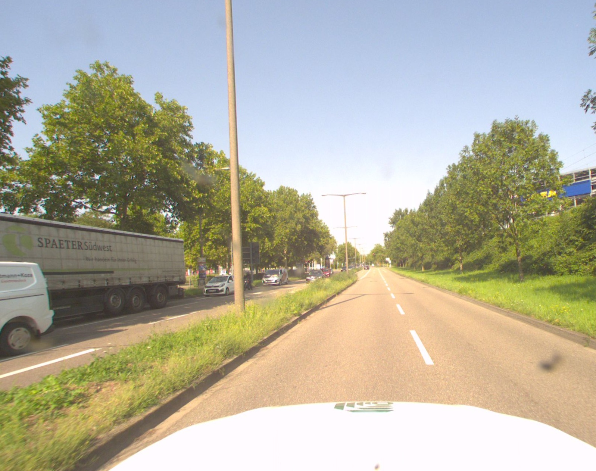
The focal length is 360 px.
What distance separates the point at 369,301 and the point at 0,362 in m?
11.9

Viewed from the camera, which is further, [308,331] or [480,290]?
[480,290]

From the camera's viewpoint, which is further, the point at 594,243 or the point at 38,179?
the point at 38,179

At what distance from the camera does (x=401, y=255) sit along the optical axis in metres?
76.4

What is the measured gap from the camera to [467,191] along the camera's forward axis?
18.3m

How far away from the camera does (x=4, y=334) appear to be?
26.6ft

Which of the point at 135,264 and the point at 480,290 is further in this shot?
the point at 135,264

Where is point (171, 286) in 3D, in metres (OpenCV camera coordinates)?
(-6.55, 2.75, 20.65)

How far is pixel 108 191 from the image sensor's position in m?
21.2

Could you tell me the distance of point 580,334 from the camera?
19.8 ft

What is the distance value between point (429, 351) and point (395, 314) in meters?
4.92

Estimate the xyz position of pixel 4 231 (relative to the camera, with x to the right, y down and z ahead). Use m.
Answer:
(-8.08, -0.04, 11.85)

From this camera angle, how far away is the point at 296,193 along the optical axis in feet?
205

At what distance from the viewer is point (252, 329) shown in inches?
287

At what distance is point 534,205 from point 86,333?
1808cm

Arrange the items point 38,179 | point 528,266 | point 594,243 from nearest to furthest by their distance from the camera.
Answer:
point 594,243 → point 38,179 → point 528,266

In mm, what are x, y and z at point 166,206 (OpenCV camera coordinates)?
(-8548, -1809, 26529)

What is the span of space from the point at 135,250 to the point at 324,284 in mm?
9520

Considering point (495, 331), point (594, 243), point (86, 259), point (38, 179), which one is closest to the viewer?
point (495, 331)

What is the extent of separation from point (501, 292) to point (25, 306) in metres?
14.2

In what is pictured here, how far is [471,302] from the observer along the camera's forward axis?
1359cm

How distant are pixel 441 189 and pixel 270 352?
31.4 meters

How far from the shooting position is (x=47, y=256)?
1304cm
